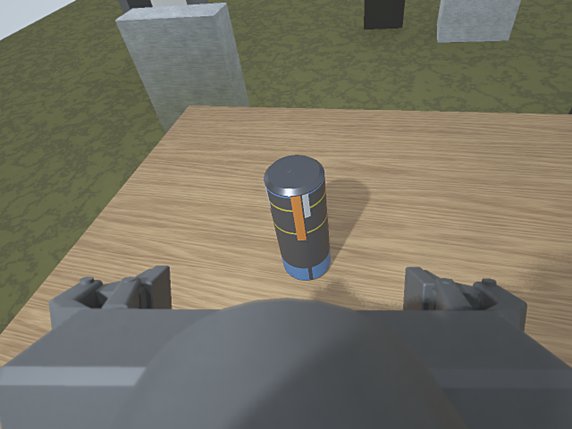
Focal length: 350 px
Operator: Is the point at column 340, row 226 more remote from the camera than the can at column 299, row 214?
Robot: yes
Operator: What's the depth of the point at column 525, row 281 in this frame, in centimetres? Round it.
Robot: ~35 cm
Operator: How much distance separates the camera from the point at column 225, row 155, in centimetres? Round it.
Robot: ~56 cm
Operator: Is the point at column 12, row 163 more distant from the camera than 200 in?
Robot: no
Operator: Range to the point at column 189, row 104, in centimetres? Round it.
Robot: ~155 cm
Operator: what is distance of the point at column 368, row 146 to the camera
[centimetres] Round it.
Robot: ~53 cm
